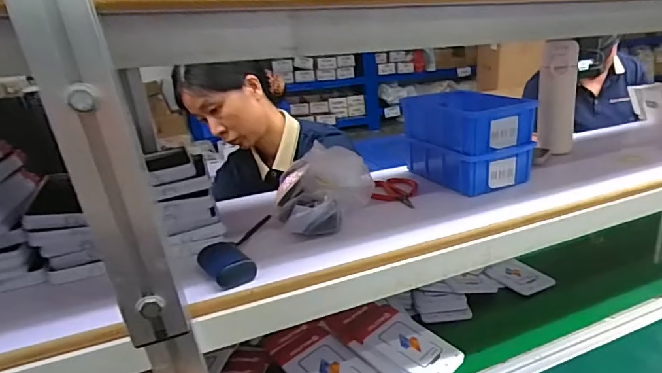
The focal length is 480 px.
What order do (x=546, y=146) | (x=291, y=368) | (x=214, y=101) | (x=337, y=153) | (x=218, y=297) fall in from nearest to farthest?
(x=218, y=297) < (x=337, y=153) < (x=291, y=368) < (x=546, y=146) < (x=214, y=101)

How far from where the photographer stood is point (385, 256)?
0.53m

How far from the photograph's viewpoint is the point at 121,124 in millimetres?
346

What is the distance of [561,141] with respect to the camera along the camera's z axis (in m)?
0.80

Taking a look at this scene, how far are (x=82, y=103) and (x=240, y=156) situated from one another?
91.9cm

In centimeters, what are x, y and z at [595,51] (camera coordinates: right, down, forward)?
(79.3, -40.5, 135.3)

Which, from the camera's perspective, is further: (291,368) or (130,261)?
(291,368)

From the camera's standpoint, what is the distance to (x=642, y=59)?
1482 millimetres

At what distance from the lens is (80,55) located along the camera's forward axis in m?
0.32

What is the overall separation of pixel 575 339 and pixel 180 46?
25.11 inches

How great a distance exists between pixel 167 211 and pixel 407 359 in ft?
1.20

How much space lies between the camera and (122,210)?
0.35 meters

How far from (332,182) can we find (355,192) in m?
0.05

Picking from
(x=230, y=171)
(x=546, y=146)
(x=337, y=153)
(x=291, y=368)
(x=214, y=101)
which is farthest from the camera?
(x=230, y=171)

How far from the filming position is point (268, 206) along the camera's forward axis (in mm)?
636

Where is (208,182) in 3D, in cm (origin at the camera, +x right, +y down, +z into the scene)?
(-13.5, -0.1, 58.3)

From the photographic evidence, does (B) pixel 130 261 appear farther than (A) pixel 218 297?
No

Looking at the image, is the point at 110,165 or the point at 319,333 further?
the point at 319,333

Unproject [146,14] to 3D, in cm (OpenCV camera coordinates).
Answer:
(-12.8, -12.1, 38.6)

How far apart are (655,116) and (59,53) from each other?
1.09 meters

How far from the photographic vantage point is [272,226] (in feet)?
2.06

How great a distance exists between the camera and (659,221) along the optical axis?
1.18 m

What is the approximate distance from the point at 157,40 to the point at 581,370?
61.8 centimetres
